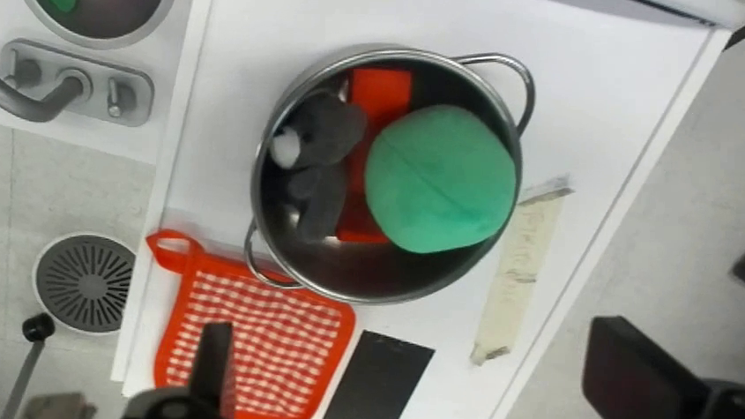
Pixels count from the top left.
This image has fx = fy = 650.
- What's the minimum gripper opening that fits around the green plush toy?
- 2.5 inches
